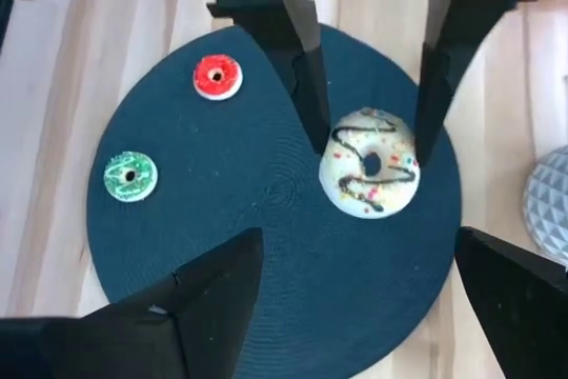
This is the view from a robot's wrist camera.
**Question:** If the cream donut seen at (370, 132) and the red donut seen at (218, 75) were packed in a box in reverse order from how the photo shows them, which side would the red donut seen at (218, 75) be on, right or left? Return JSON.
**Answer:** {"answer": "right"}

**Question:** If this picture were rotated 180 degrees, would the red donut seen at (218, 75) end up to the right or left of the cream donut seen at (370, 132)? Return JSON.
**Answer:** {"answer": "right"}

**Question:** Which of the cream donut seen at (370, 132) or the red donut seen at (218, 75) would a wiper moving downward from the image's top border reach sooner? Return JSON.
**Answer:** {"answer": "the red donut"}

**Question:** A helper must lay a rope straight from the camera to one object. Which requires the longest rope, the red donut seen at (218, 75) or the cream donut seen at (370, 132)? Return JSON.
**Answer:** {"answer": "the red donut"}

